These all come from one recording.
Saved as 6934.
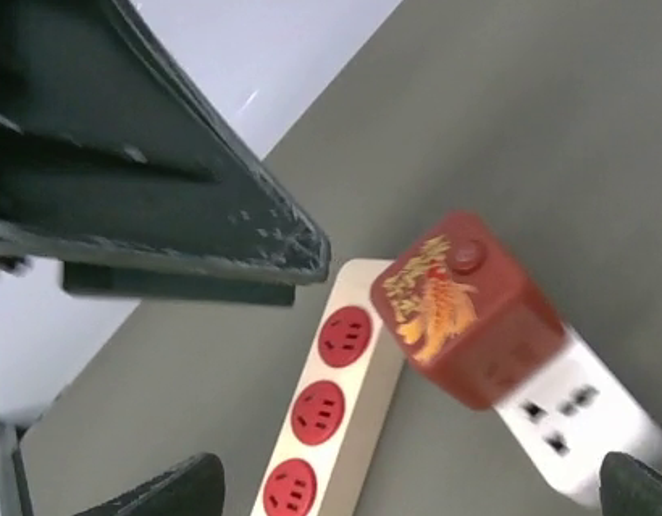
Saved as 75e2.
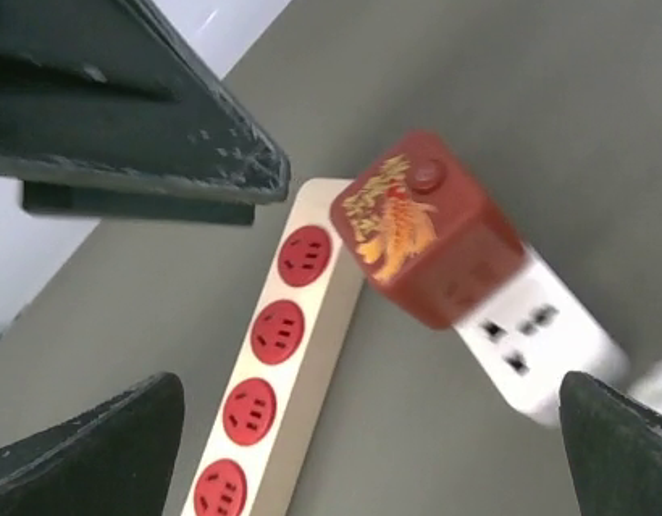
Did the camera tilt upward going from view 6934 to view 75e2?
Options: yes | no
no
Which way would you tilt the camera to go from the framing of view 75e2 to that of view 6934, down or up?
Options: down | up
up
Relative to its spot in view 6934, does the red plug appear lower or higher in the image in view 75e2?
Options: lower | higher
higher
